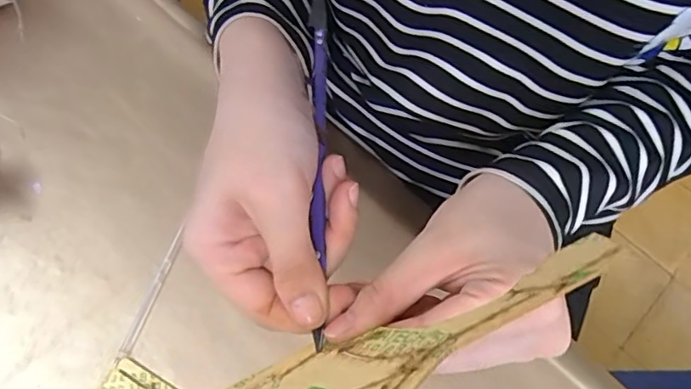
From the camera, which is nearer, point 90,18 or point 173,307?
point 173,307

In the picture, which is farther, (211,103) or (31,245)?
(211,103)

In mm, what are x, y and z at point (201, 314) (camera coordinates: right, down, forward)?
(-90, 75, 356)

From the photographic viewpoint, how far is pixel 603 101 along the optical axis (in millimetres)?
298

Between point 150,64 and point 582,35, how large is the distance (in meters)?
0.308

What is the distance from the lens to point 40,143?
39.8cm

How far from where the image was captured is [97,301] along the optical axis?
1.174ft

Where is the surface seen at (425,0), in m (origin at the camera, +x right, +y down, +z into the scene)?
(0.042, -0.102, 0.292)

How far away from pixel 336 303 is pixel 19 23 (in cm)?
35.4

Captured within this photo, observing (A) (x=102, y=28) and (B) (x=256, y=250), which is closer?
(B) (x=256, y=250)

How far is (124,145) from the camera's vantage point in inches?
15.83

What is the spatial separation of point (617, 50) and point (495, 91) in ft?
0.227

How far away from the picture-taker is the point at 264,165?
225 mm

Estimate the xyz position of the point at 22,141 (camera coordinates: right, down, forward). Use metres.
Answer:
(-0.225, -0.037, 0.397)

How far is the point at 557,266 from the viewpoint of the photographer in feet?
0.639

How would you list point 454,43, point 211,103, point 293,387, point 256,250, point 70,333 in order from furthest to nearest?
point 211,103
point 70,333
point 454,43
point 256,250
point 293,387

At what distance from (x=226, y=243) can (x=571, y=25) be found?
194mm

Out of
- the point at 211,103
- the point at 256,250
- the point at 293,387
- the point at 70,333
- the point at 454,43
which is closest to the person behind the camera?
the point at 293,387

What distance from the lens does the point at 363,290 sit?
233 mm

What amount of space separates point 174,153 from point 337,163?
0.186 m

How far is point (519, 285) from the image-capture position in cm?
19.5

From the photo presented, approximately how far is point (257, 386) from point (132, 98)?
0.271m

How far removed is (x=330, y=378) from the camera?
204 mm
